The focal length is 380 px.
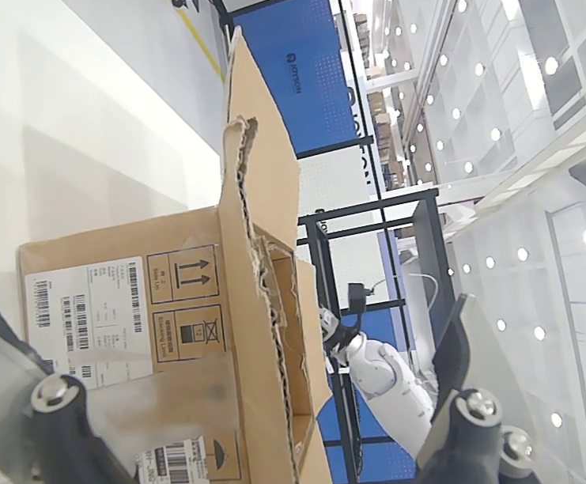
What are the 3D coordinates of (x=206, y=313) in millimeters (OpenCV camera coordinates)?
(-53, 44, 229)

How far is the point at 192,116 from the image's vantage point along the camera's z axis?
8.454 feet

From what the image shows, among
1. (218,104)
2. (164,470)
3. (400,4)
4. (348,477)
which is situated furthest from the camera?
(400,4)

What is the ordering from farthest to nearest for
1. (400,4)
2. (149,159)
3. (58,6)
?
(400,4) > (149,159) > (58,6)

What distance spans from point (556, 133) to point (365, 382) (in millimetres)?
4897

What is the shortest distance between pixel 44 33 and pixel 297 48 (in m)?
3.545

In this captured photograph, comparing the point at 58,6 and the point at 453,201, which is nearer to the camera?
the point at 58,6

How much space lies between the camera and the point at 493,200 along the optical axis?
17.151ft

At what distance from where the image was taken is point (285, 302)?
0.531 metres

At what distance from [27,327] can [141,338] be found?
91mm

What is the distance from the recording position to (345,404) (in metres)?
1.082

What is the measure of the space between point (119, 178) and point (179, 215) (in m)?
0.213

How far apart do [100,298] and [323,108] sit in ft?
11.241

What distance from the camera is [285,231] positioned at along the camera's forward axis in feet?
1.439

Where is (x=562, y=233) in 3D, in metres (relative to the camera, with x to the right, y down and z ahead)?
(3.394, -0.107, 4.843)

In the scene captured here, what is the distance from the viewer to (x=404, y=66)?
5.256 m

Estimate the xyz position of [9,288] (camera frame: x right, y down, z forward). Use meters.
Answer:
(-0.196, 0.031, 0.246)

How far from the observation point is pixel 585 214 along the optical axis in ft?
14.836

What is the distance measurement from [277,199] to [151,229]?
169mm

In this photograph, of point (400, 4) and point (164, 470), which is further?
point (400, 4)

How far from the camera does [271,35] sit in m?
3.593

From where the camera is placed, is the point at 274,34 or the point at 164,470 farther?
the point at 274,34

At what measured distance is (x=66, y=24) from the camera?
37.6 centimetres
